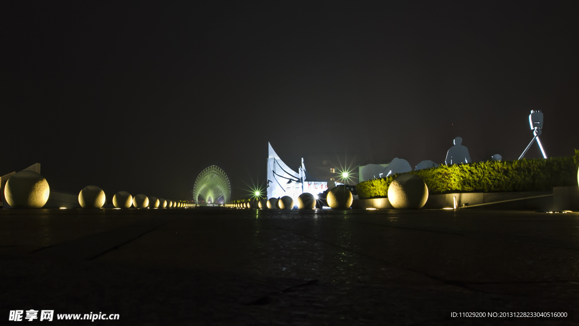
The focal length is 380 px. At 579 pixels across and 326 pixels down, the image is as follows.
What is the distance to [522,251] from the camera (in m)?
2.12

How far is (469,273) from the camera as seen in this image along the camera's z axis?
144cm

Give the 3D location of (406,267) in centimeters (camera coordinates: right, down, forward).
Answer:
(48, 43, 156)

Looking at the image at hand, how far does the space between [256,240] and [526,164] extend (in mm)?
19801

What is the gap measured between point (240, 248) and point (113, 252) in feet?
2.32

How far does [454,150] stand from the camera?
4372 cm

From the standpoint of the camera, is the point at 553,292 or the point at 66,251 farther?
the point at 66,251

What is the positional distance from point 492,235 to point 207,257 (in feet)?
7.85

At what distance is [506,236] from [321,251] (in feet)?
6.11

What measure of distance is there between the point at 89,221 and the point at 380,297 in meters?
6.45

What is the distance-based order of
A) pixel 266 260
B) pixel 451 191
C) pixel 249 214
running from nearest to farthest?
pixel 266 260 → pixel 249 214 → pixel 451 191

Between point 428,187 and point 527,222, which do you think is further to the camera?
point 428,187

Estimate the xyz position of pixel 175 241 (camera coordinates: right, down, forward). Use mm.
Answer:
(-845, 578, 2809)

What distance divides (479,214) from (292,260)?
32.4 feet

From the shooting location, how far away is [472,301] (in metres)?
1.01

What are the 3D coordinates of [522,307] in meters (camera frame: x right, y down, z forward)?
(0.58, 0.36, 0.94)

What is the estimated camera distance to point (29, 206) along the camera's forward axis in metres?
20.8

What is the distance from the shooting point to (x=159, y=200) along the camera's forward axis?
5372 centimetres

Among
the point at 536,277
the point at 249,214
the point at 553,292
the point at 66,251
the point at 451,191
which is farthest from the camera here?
the point at 451,191

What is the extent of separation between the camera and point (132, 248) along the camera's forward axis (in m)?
2.32

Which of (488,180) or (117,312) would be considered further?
(488,180)

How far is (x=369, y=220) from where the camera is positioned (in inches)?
246

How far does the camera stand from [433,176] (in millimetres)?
22875
